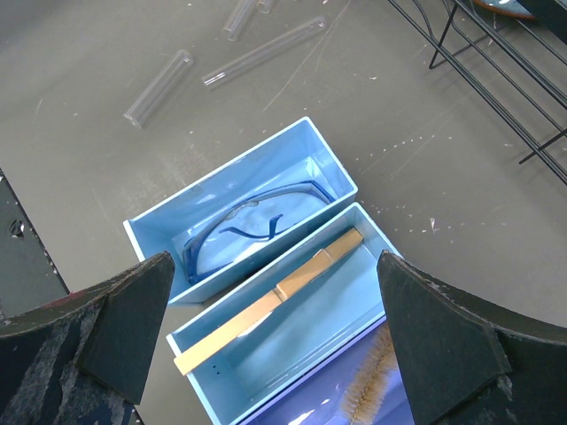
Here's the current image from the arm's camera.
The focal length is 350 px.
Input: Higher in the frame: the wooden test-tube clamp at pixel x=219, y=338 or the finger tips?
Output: the finger tips
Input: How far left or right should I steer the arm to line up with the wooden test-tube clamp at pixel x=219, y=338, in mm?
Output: left 41 mm
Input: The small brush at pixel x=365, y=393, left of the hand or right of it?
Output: right
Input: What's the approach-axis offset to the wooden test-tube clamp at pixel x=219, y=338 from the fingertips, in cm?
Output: about 0.9 cm
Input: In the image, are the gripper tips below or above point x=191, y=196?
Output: below
